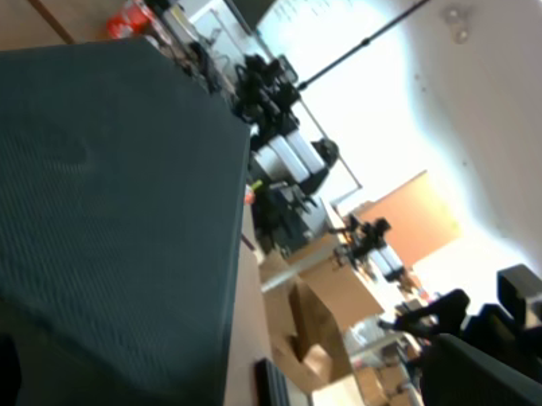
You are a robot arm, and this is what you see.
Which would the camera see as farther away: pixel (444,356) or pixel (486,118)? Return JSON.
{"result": "pixel (486,118)"}
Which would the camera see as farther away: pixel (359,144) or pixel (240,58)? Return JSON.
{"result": "pixel (359,144)"}
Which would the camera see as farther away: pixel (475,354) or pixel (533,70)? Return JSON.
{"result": "pixel (533,70)"}
